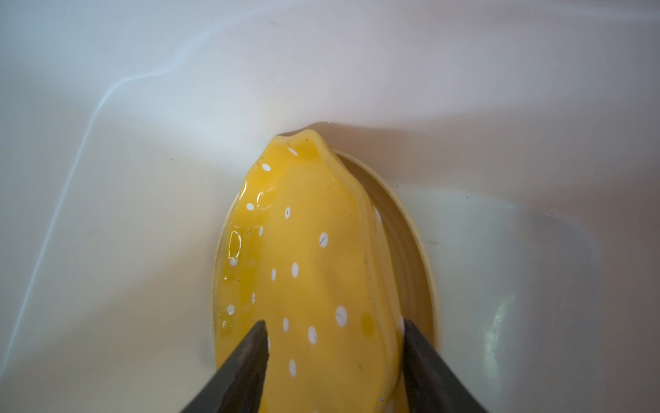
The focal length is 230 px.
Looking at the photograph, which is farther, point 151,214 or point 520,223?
point 151,214

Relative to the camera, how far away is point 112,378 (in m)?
0.159

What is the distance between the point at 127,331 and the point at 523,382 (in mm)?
264

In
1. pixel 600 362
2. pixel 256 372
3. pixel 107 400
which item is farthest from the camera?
pixel 107 400

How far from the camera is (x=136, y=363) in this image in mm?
171

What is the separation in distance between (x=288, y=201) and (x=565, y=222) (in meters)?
0.175

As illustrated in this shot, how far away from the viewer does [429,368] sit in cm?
6.9

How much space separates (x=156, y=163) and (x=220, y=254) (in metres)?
0.081

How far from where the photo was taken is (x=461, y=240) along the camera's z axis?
0.543 feet

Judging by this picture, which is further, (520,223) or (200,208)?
(200,208)

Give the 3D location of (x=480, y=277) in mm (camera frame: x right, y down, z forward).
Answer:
(102, 47, 157)

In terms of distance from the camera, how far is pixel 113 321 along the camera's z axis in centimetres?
16.0

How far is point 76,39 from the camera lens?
10.8 cm

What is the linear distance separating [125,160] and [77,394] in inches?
5.47

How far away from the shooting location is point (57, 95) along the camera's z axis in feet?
0.408

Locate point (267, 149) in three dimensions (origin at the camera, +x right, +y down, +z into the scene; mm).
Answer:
(-47, -38, 175)

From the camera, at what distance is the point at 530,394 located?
13.7 cm
